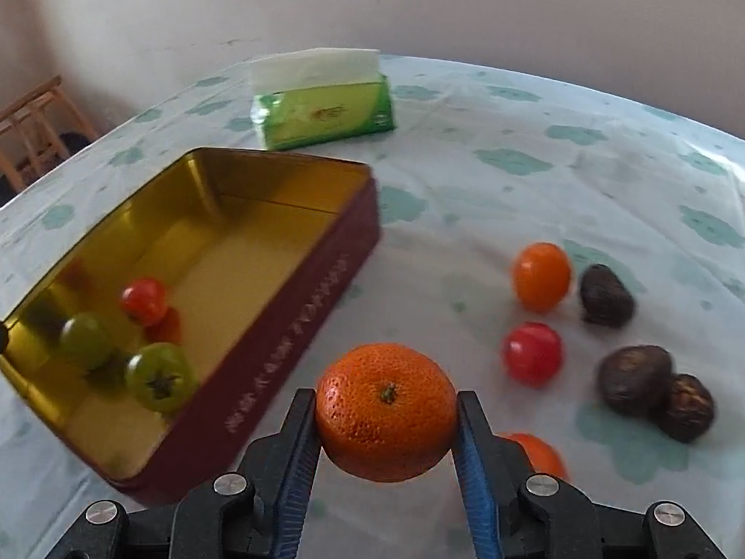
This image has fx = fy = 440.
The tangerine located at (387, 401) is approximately 35 mm in width.
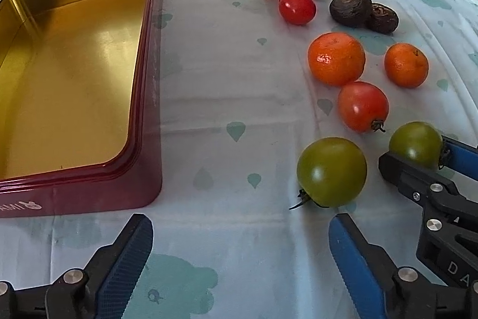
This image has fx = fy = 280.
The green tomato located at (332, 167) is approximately 35 mm in width.
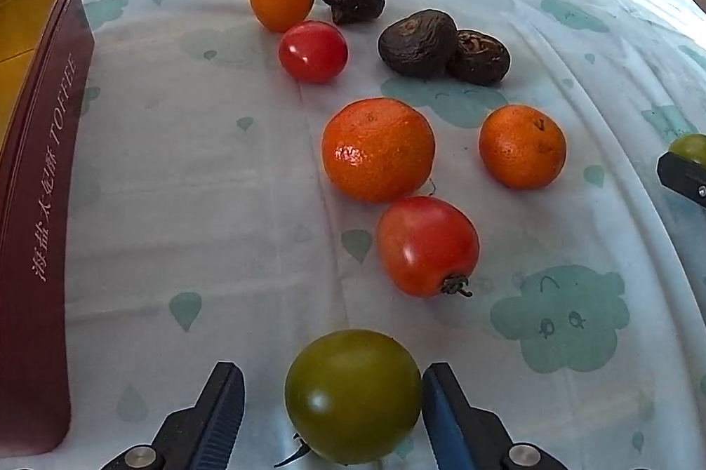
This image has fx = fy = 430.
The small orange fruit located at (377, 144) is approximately 40 mm in width.
